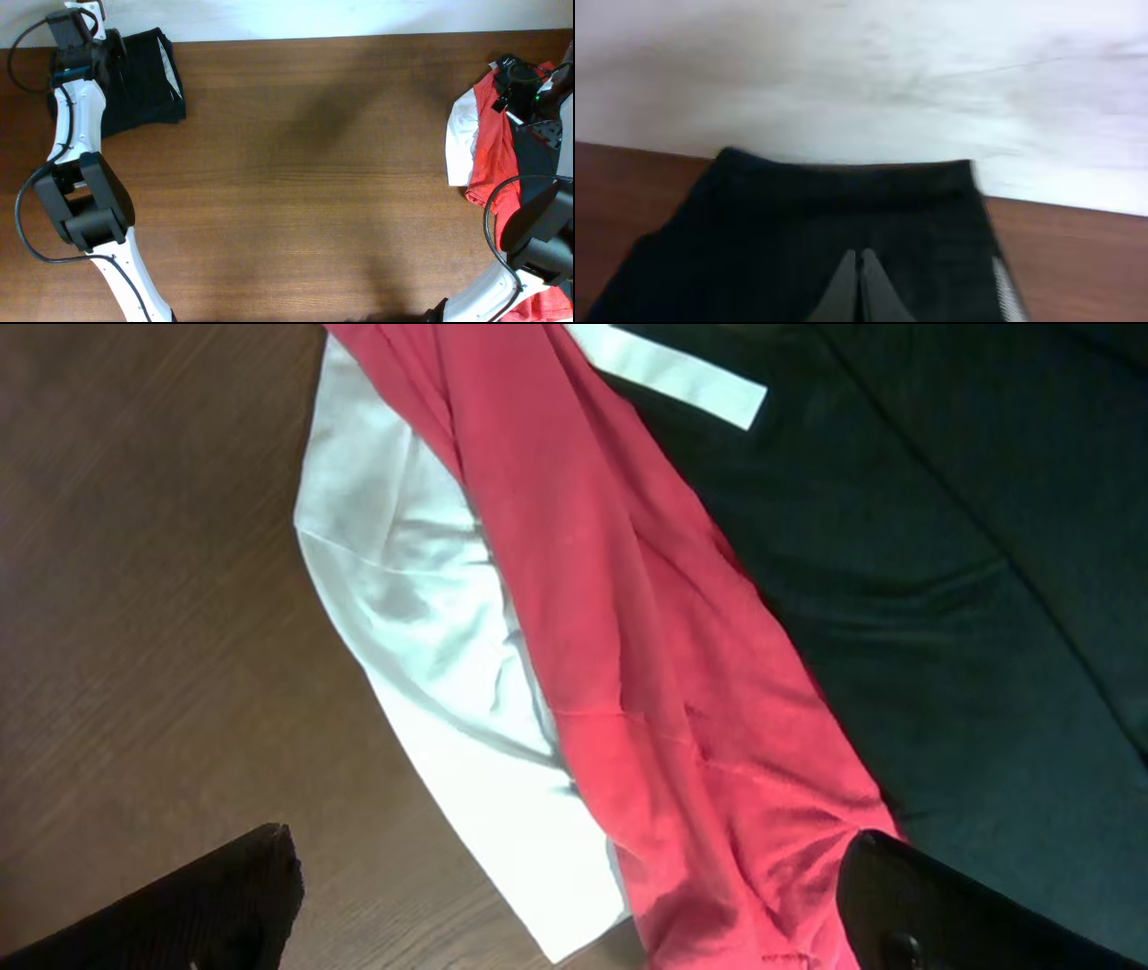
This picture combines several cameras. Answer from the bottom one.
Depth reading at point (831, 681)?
21 centimetres
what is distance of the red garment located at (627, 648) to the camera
22 centimetres
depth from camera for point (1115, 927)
22 centimetres
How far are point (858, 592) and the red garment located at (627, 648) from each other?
8 centimetres
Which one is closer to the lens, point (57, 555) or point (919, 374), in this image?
Point (919, 374)
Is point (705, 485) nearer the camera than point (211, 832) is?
Yes
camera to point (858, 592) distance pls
21 centimetres
